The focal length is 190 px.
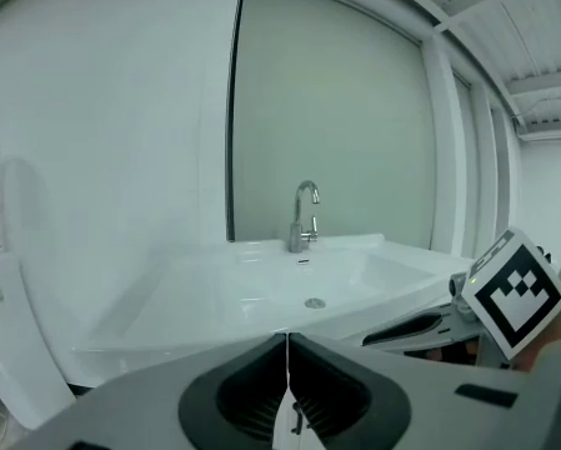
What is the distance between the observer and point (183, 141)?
0.626 metres

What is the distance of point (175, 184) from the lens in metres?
0.631

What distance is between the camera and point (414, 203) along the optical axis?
1.205 m

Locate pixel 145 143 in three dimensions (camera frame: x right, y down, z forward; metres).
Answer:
(-0.488, -0.307, 0.591)

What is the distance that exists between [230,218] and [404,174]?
1164 millimetres

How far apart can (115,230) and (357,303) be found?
80.9 centimetres

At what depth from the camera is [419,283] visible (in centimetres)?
33.8

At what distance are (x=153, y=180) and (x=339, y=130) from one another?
3.042 feet

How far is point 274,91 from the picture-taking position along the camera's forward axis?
2.813 feet

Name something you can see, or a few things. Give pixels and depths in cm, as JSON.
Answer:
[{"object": "sink", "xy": [287, 285], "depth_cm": 63.7}]

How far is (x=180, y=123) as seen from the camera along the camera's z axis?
618mm

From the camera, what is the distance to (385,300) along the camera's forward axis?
28.3 centimetres

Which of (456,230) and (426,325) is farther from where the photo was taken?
(456,230)

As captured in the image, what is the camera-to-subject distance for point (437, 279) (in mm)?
354

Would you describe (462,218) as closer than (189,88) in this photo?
No

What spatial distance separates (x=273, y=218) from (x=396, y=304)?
2.222 ft

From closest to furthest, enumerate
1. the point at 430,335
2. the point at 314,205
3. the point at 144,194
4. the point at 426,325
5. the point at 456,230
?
the point at 430,335 < the point at 426,325 < the point at 144,194 < the point at 314,205 < the point at 456,230

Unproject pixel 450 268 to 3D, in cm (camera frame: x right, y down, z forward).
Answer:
(53.6, 12.4, 46.0)
